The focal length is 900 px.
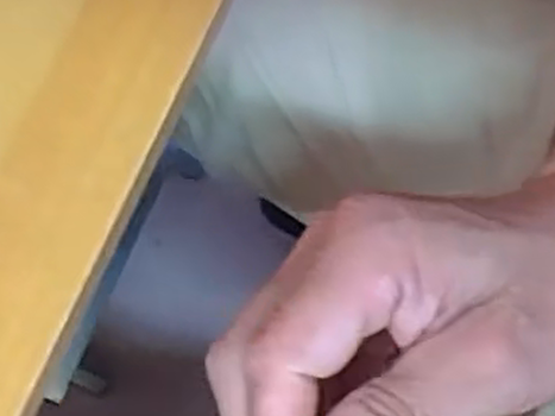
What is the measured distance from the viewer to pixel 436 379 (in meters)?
0.23

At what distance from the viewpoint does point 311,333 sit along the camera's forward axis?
0.23m

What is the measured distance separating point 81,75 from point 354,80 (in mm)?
135

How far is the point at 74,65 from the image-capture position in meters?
0.35

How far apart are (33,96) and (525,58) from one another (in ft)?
0.71

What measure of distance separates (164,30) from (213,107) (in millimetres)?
98

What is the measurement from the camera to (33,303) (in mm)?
325

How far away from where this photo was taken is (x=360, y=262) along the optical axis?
0.745ft

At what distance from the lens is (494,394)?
22.7 centimetres

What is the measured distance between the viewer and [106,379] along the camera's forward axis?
31.01 inches

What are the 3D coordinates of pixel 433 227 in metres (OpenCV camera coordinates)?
(0.040, 0.005, 0.233)

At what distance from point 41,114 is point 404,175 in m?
0.17

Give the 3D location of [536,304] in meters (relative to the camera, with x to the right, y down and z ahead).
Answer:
(0.068, 0.025, 0.235)

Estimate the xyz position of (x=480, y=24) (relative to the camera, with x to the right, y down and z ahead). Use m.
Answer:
(0.092, -0.083, 0.410)

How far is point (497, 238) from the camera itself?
237mm

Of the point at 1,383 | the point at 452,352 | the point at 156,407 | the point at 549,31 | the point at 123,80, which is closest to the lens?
the point at 452,352

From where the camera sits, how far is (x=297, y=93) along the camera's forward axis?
0.43 meters

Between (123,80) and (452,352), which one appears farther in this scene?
(123,80)

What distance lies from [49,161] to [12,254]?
0.04m

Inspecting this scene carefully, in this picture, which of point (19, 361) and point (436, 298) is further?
point (19, 361)

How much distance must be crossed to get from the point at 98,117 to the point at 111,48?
0.03m

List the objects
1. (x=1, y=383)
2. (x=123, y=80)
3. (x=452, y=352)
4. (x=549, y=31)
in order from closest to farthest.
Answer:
1. (x=452, y=352)
2. (x=1, y=383)
3. (x=123, y=80)
4. (x=549, y=31)

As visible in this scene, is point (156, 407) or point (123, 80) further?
point (156, 407)
